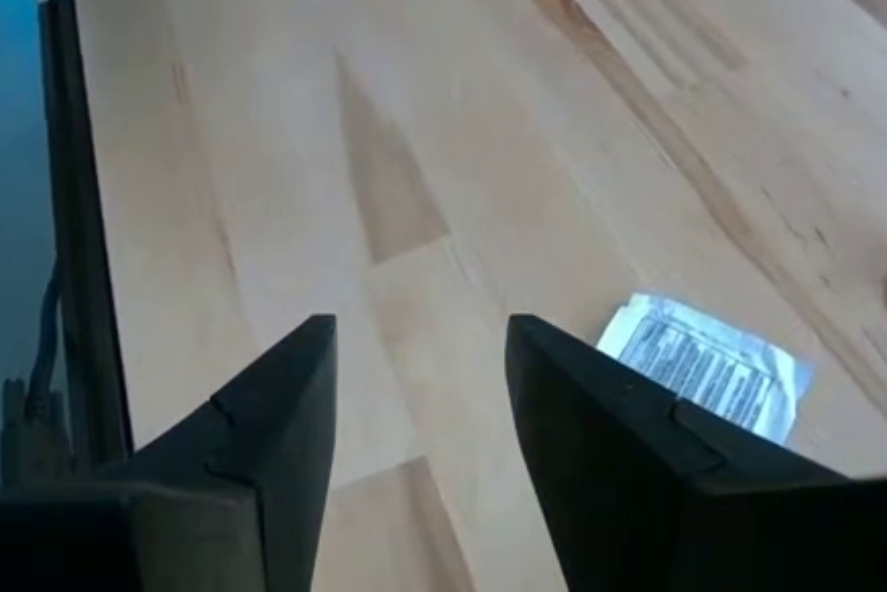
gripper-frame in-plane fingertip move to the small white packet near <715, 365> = Right by 9.5 centimetres, then down by 5.4 centimetres
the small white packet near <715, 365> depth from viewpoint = 20.0 centimetres
